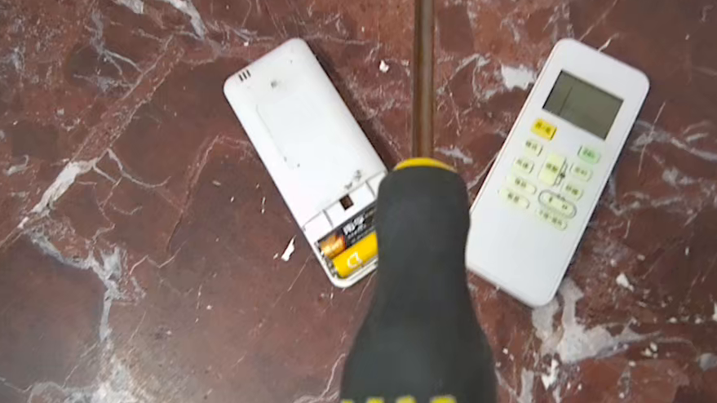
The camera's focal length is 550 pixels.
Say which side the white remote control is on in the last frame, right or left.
Right
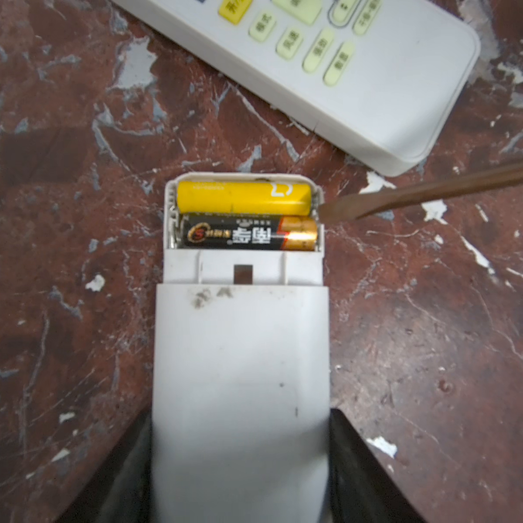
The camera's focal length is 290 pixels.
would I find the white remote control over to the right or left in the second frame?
Right
